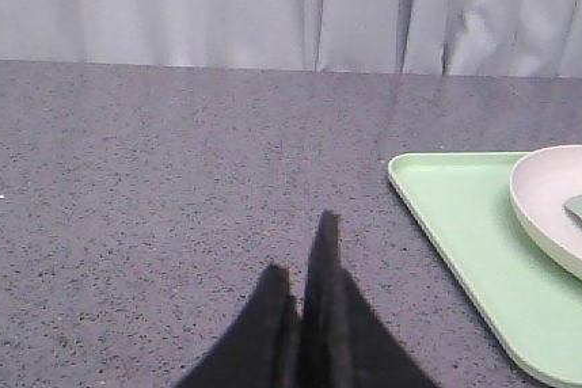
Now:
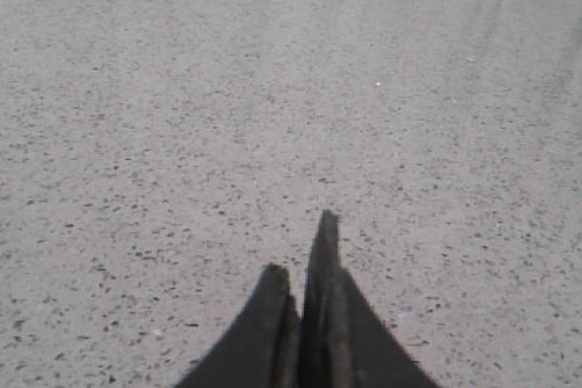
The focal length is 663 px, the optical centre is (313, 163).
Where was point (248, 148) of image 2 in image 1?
out of view
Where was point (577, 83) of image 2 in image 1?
[360, 248]
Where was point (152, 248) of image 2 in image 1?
out of view
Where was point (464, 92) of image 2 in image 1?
hidden
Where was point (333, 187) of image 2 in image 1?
out of view
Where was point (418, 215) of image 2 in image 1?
out of view
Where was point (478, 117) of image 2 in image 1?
hidden
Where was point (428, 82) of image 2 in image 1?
[223, 276]
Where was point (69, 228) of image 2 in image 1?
out of view
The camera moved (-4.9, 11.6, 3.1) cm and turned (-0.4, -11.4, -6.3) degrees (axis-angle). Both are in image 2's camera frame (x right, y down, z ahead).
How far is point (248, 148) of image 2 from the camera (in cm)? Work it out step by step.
Same point in image 1: out of view, so can't triangulate
Depth by eye ≈ 30.2 cm
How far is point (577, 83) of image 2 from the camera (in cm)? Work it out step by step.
Same point in image 1: (360, 248)
Lens distortion: small
Without the rotation = (360, 248) rotated by (0.4, 11.4, 6.3) degrees = (486, 258)
Disparity in y = 258 - 83 = 175 px
Pixels from centre = 258 - 163 = 95 px
Depth = (focal length × move down - pixels from centre × move ahead) / disparity = (663 × 11.6 - 95 × 3.1) / 175 = (7690.8 - 294.5) / 175 = 7396.3 / 175 = 42.3 cm
